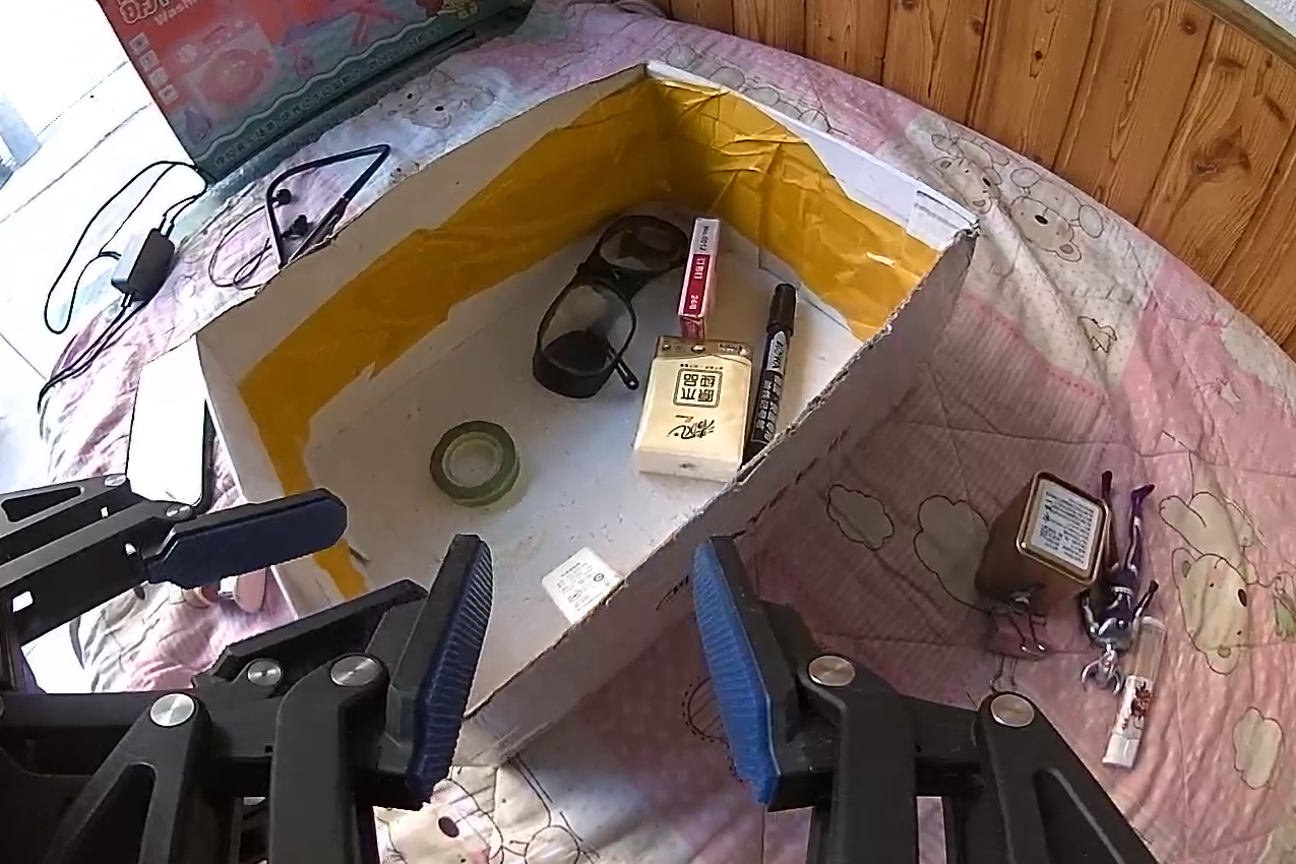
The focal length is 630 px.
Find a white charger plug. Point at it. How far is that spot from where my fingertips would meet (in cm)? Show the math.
Where the fingertips would meet: at (595, 563), depth ≈ 12.9 cm
White charger plug: at (579, 583), depth ≈ 26.4 cm
Ahead = object depth - fingertip depth = 26.4 - 12.9 = 13.5 cm
Right of the fingertips ≈ -0.6 cm
Down from the fingertips ≈ 4.8 cm
Total distance = √(ahead² + right² + down²) = √(13.5² + (-0.6)² + 4.8²) = 14.3 cm
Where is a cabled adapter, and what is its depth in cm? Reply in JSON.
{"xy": [144, 261], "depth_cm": 48.7}
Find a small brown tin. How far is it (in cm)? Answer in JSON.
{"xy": [1044, 545], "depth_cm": 21.4}
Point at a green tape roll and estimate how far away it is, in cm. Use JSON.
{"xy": [478, 465], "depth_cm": 33.0}
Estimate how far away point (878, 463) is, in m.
0.301
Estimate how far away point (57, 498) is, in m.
0.127
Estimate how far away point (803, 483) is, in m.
0.239
